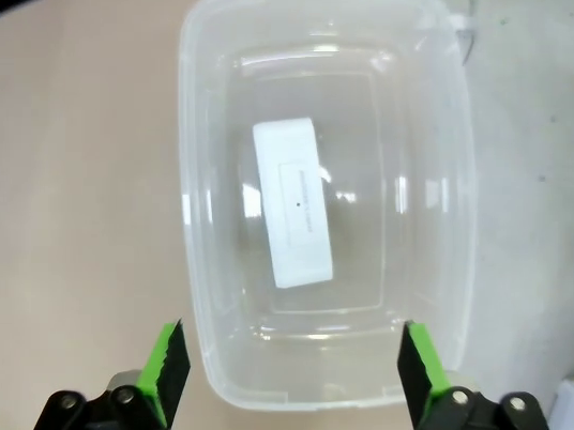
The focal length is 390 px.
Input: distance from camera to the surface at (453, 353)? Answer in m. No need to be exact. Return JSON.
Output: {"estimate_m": 0.28}
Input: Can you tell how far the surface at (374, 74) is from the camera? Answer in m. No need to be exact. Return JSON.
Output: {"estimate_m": 0.36}
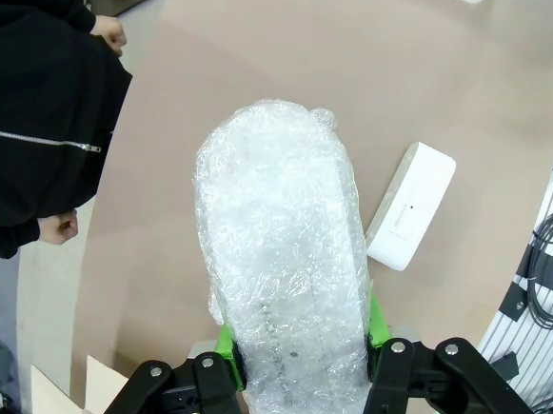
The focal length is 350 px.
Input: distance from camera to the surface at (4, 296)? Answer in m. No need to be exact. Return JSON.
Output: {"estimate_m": 1.56}
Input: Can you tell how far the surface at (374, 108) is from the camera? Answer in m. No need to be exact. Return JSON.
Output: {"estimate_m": 0.40}
